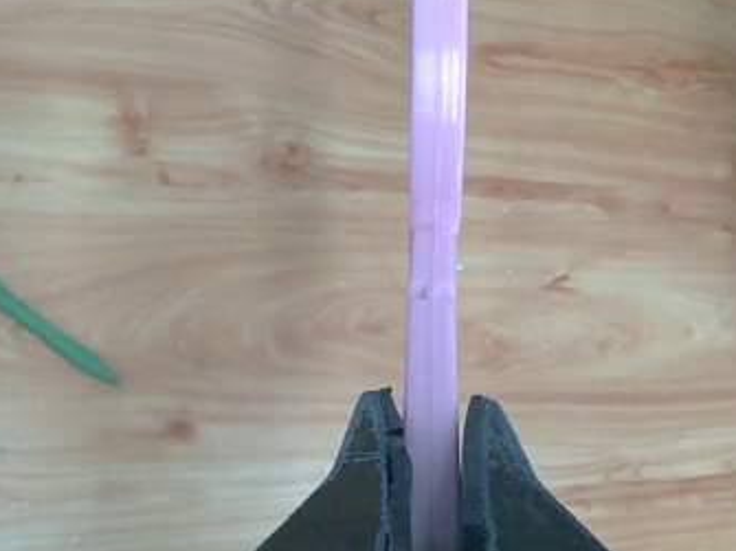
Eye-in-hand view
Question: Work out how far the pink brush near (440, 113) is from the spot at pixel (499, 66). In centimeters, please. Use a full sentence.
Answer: The segment joining the pink brush near (440, 113) and the spot at pixel (499, 66) has a length of 49.5 cm.

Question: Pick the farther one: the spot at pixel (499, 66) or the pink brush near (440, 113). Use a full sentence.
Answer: Of the two, the spot at pixel (499, 66) and the pink brush near (440, 113), the farther is the spot at pixel (499, 66).

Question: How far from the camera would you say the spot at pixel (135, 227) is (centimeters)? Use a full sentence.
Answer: From where the picture was taken, the spot at pixel (135, 227) is about 53.8 cm away.

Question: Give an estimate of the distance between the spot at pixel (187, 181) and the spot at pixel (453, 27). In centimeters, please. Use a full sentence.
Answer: The Euclidean distance from the spot at pixel (187, 181) to the spot at pixel (453, 27) measures 40.0 cm.

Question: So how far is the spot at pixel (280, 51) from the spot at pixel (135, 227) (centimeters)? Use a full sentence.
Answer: The real-world distance between the spot at pixel (280, 51) and the spot at pixel (135, 227) is approximately 14.3 cm.

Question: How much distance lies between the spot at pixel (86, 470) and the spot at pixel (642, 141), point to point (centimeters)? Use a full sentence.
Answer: The straight-line distance between the spot at pixel (86, 470) and the spot at pixel (642, 141) is 43.4 cm.

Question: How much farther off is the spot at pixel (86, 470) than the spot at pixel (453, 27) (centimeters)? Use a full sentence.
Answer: The spot at pixel (86, 470) is more remote from the camera than the spot at pixel (453, 27) by 33.4 cm.

